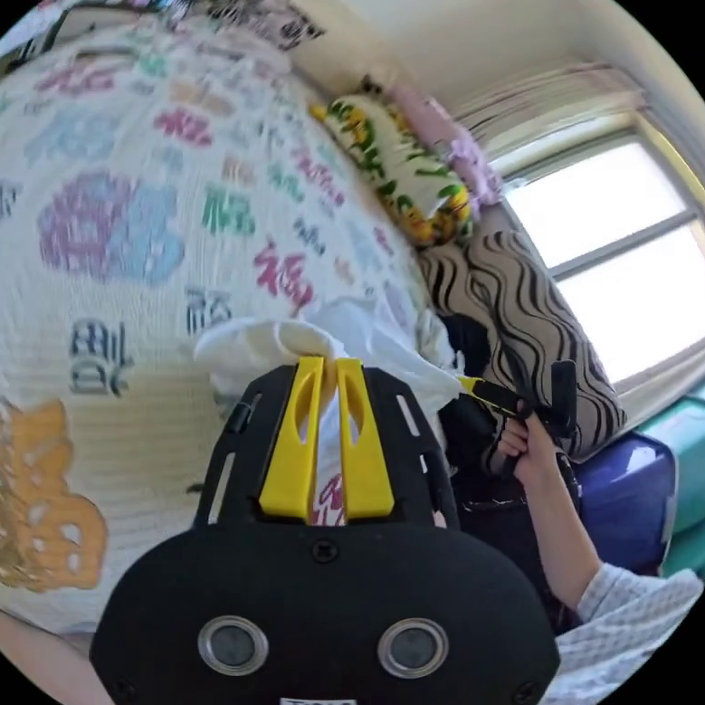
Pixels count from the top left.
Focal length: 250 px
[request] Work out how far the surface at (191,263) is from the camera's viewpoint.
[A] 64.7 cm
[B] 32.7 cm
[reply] B
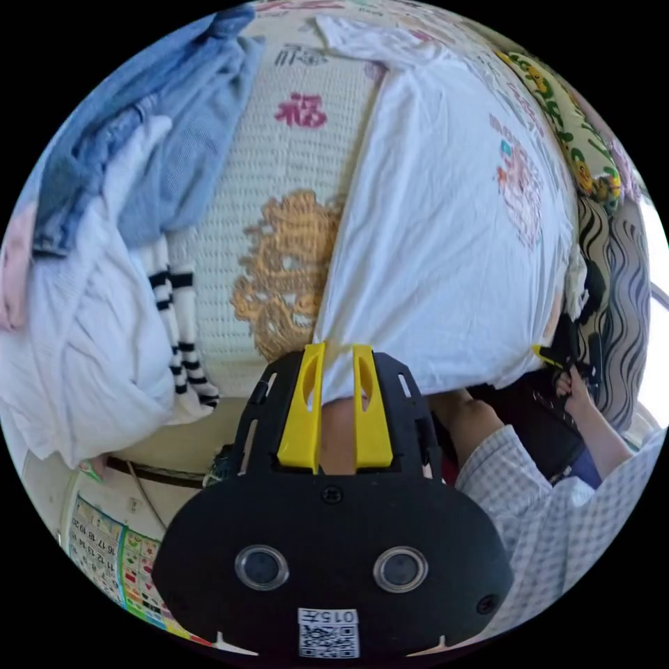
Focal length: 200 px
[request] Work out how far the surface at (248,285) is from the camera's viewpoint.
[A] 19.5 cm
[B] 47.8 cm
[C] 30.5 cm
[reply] A
